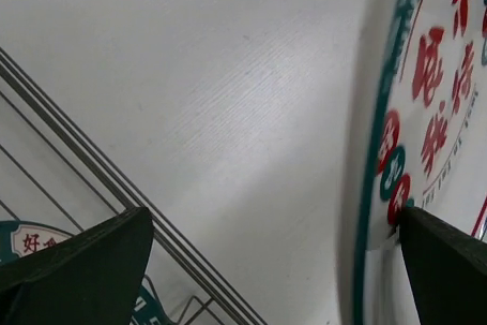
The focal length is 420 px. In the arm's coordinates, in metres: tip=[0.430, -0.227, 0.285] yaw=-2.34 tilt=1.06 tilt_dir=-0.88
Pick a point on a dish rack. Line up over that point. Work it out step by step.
Dish rack: pixel (20, 161)
Where the gripper would land: (228, 230)
Gap right in the image ~ -0.187 m
Gap up in the image ~ 0.061 m
Image right, in the arm's axes = (cos(yaw), sin(yaw)) = (cos(-2.34), sin(-2.34)) = (-0.696, -0.718)
Image up, in the arm's axes = (-sin(yaw), cos(yaw)) = (0.718, -0.696)
Move = gap right * image right + gap up * image up = -0.187 * (-0.696, -0.718) + 0.061 * (0.718, -0.696) = (0.174, 0.092) m
Target = tip + move = (0.430, -0.227) + (0.174, 0.092) = (0.604, -0.135) m
Length of the move = sqrt(0.174**2 + 0.092**2) = 0.197 m
Lined up before moving (within 0.02 m)? 0.197 >= 0.02, so no
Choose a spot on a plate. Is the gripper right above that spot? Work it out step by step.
Plate: pixel (446, 73)
Where the gripper would land: (228, 230)
Gap right in the image ~ 0.059 m
Gap up in the image ~ 0.049 m
Image right, in the arm's axes = (cos(yaw), sin(yaw)) = (cos(-2.34), sin(-2.34)) = (-0.696, -0.718)
Image up, in the arm's axes = (-sin(yaw), cos(yaw)) = (0.718, -0.696)
Move = gap right * image right + gap up * image up = 0.059 * (-0.696, -0.718) + 0.049 * (0.718, -0.696) = (-0.006, -0.076) m
Target = tip + move = (0.430, -0.227) + (-0.006, -0.076) = (0.424, -0.303) m
Length of the move = sqrt((-0.006)**2 + (-0.076)**2) = 0.076 m
Lined up (within 0.02 m)? 0.076 >= 0.02, so no
